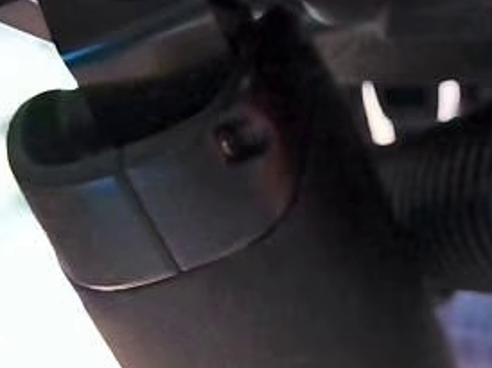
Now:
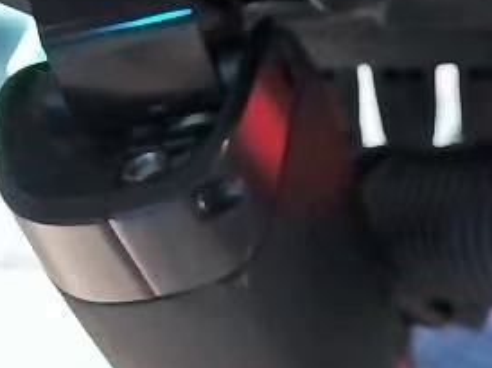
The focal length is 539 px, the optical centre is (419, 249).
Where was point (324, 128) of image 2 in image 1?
moved
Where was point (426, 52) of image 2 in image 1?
on the gripper
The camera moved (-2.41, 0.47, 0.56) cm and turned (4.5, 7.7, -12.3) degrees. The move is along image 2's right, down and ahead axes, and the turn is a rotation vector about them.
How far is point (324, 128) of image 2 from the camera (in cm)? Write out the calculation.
Match in image 1: it moved, so can't triangulate
Estimated depth ≈ 6.9 cm
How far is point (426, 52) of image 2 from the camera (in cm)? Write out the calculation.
Match in image 1: it moves with the camera, so can't triangulate
Estimated depth ≈ 7.0 cm
